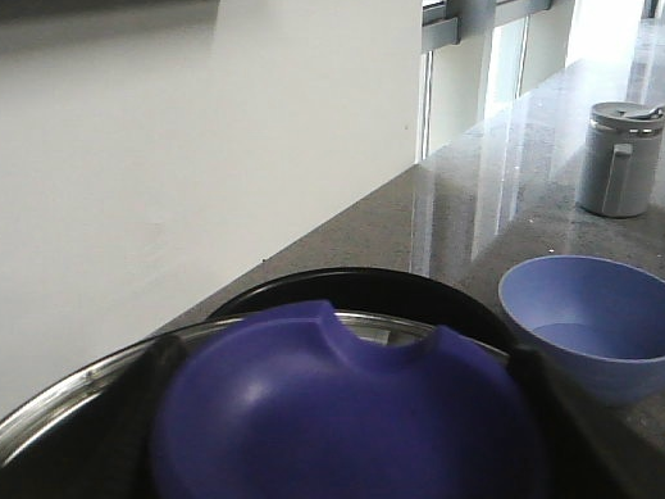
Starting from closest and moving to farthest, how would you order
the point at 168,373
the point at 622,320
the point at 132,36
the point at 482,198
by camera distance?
the point at 168,373 < the point at 132,36 < the point at 622,320 < the point at 482,198

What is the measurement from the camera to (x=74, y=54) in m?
0.41

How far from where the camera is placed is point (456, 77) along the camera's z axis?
1.67 m

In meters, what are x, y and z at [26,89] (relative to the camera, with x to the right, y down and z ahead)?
(-0.190, -0.100, 0.395)

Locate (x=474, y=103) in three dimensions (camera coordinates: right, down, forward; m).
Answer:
(0.386, -0.396, 1.682)

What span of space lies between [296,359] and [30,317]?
405 millimetres

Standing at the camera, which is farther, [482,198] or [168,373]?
[482,198]

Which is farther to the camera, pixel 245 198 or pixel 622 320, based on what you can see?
pixel 245 198

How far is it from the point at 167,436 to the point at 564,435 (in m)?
0.05

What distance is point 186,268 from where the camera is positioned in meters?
0.57

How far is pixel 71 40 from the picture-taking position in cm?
40.9

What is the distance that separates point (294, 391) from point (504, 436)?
3.1cm

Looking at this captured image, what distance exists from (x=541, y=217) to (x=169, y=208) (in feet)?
1.48

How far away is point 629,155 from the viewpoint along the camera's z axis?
70.2 centimetres

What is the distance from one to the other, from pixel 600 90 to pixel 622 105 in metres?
0.56

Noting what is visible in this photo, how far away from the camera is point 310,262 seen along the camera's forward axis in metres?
0.66

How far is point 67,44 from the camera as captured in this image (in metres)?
0.41

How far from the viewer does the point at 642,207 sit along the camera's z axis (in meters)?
0.75

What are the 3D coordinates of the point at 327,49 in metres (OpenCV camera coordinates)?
(-0.005, -0.209, 0.648)

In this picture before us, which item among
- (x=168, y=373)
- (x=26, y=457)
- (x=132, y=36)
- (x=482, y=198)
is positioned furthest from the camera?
(x=482, y=198)

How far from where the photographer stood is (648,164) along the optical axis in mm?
720

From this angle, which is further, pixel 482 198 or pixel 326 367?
pixel 482 198

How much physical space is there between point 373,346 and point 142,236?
1.443ft
